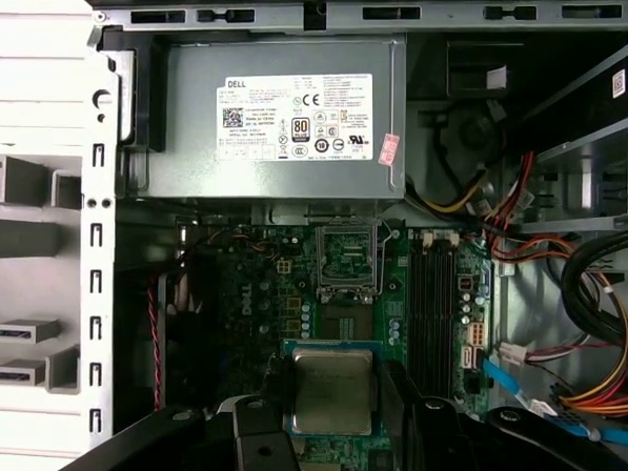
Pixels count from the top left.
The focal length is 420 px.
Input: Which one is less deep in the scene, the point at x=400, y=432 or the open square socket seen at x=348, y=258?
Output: point at x=400, y=432
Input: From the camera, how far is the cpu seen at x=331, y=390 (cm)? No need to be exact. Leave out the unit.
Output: 16
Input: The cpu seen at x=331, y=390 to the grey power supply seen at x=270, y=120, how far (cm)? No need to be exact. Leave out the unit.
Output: 13
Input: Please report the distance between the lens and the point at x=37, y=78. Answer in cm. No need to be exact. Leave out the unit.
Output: 38
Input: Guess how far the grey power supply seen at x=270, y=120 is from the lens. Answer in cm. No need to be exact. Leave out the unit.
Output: 21
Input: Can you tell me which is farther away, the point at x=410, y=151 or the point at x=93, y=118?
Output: point at x=410, y=151
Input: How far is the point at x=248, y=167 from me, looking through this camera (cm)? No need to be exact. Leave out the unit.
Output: 21
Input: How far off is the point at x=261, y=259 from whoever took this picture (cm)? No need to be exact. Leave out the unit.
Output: 35
